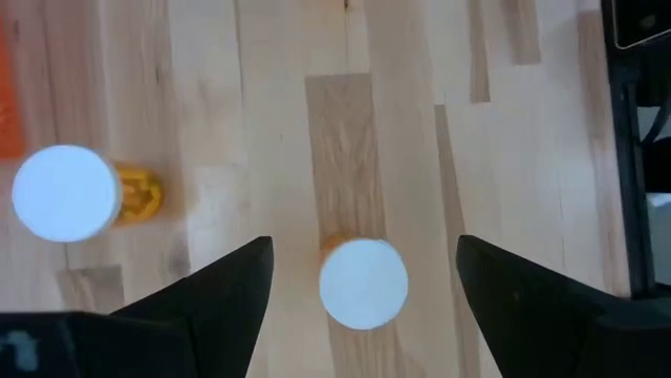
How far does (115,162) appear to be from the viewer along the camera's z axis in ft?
0.72

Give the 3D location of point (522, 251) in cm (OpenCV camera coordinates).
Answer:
(13.6, 4.4, 24.9)

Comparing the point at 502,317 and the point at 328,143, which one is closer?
the point at 502,317

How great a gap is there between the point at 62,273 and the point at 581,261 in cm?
36.3

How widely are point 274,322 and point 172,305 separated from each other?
0.590ft

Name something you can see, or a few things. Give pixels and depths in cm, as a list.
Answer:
- white-capped amber pill bottle [363, 282]: 16.9 cm

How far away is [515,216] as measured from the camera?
0.25 metres

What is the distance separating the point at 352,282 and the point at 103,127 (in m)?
0.19

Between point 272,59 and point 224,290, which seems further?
point 272,59

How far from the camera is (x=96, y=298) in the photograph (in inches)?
8.57

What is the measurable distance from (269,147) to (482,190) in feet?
0.51

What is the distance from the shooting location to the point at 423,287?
240mm

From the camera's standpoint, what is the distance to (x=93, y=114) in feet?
0.72

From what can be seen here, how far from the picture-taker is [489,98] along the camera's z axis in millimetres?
248

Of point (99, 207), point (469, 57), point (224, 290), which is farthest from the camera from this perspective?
point (469, 57)

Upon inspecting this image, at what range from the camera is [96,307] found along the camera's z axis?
8.57 inches

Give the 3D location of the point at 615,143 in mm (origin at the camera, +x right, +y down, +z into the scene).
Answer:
(213, -37, 258)

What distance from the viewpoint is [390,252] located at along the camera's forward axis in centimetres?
17.1
